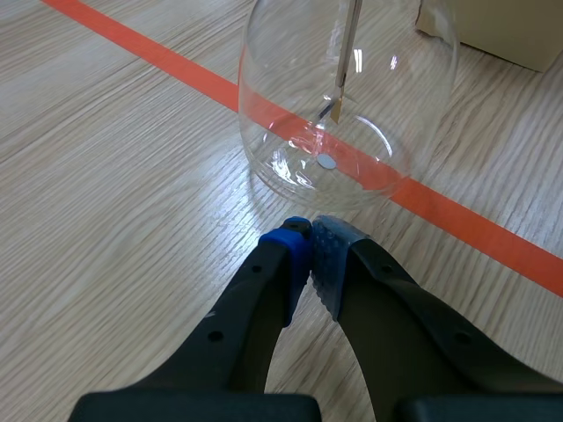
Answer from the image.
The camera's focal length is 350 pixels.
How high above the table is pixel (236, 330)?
6.2cm
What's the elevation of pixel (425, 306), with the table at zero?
5.7cm
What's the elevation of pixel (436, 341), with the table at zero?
6.5cm
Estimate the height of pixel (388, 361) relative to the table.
3.8cm
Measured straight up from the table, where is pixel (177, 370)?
7.0cm
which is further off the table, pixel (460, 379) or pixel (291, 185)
pixel (460, 379)
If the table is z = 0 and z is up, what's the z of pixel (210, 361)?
6.8cm
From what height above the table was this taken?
14.9cm
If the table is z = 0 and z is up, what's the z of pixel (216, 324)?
6.0cm
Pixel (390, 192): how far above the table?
0.0cm
